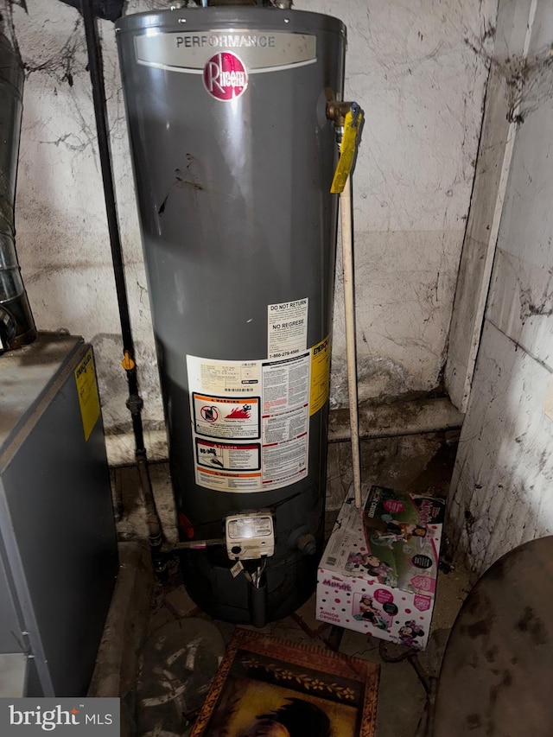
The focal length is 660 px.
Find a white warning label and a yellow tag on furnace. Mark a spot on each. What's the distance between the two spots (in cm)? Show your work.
White warning label: at (249, 422), depth ≈ 148.2 cm
Yellow tag on furnace: at (87, 393), depth ≈ 156.9 cm
Difference in the image plane ≈ 39.0 cm
Depth difference = 156.9 - 148.2 = 8.7 cm
Distance = √(difference in the image plane² + depth difference²) = √(39.0² + 8.7²) = 40.0 cm
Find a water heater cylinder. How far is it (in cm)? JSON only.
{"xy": [238, 275], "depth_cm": 135.0}
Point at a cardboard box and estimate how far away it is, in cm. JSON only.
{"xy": [384, 565], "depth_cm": 168.5}
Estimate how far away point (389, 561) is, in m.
1.698
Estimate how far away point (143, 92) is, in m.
1.266
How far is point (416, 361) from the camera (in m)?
2.022
